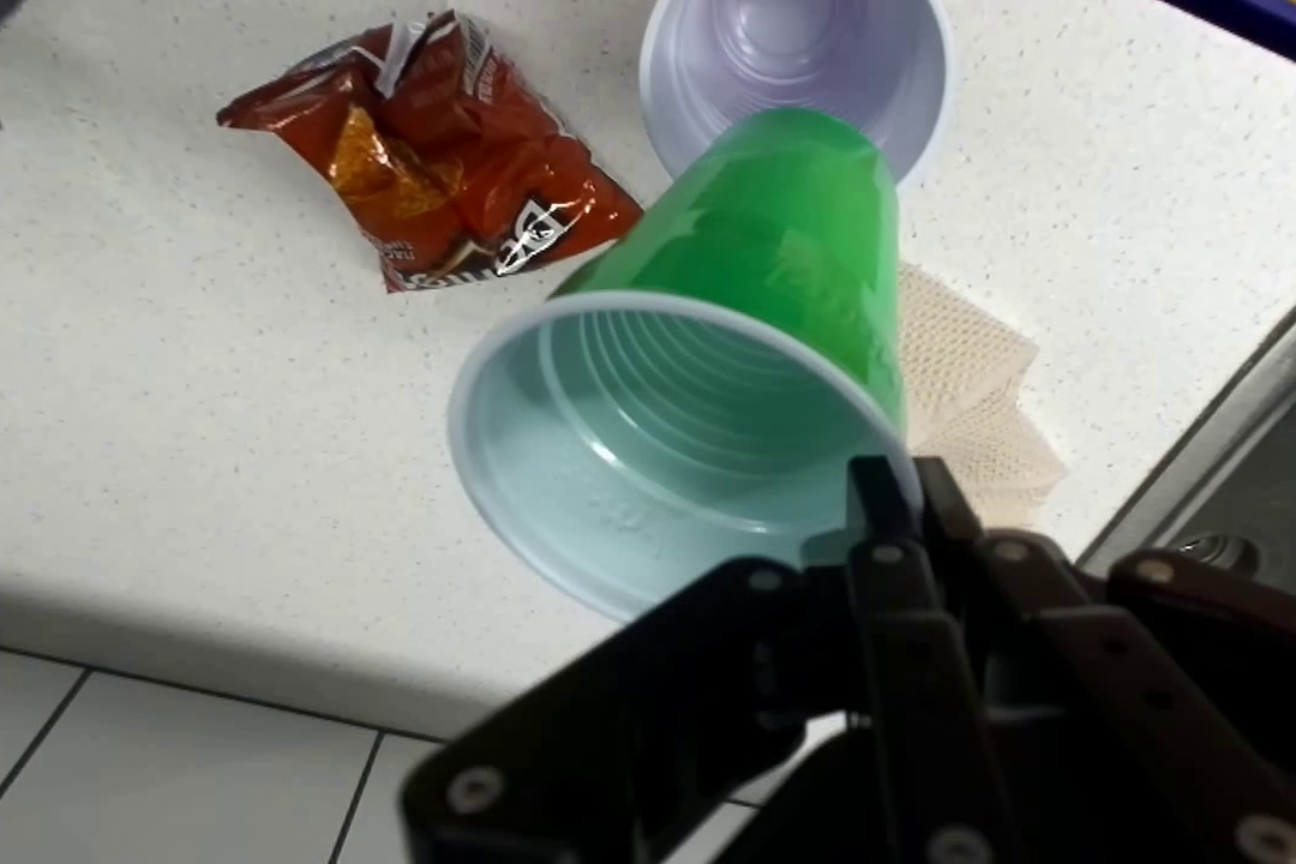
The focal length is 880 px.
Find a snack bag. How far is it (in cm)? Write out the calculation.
Position in the image: (479, 196)
Edges: (361, 227), (523, 81)
Span in pixels = √((523 - 361)² + (227 - 81)²) = 218 px
True span ≈ 8.9 cm
Depth = focal length × true span / span in pixels = 880 × 8.9 / 218 = 35.9 cm
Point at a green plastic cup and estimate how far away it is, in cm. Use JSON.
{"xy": [671, 403], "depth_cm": 20.4}
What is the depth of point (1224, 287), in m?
0.438
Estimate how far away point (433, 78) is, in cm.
32.2
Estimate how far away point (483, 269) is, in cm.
37.0
